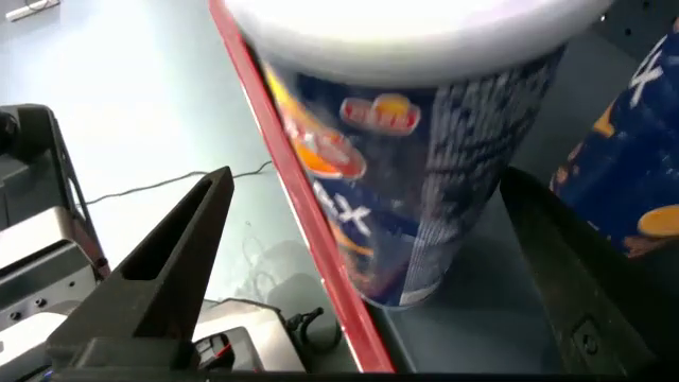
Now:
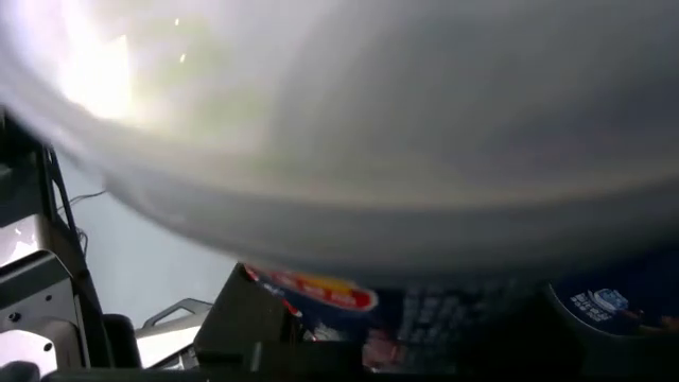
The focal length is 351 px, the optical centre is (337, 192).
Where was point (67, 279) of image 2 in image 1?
[88, 266]
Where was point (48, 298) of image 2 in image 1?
[71, 284]
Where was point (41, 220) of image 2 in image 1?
[62, 211]
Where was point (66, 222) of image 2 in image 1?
[83, 217]
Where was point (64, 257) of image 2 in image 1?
[84, 245]
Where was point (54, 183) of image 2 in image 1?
[70, 180]
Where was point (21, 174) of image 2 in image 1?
[38, 170]
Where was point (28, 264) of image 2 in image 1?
[50, 253]
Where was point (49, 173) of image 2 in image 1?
[64, 171]
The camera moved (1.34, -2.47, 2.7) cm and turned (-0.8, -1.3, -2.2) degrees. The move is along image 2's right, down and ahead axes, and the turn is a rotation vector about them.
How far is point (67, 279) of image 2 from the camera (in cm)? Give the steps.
In image 1: (88, 266)
Lens distortion: small
Without the rotation = (88, 266) rotated by (0.8, 1.3, 2.2) degrees = (98, 251)
Parallax in x = 98 - 67 = 31 px
Pixels from centre = 98 - 337 = -239 px
Depth = (focal length * move right - pixels from centre * move ahead) / parallax = (351 * 1.34 - (-239) * 2.7) / 31 = (470.34 - (-645.3)) / 31 = 1115.64 / 31 = 36.0 cm
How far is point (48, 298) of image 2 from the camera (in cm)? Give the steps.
In image 1: (71, 284)
Lens distortion: small
Without the rotation = (71, 284) rotated by (0.8, 1.3, 2.2) degrees = (81, 267)
Parallax in x = 81 - 48 = 33 px
Pixels from centre = 81 - 337 = -256 px
Depth = (focal length * move right - pixels from centre * move ahead) / parallax = (351 * 1.34 - (-256) * 2.7) / 33 = (470.34 - (-691.2)) / 33 = 1161.54 / 33 = 35.2 cm
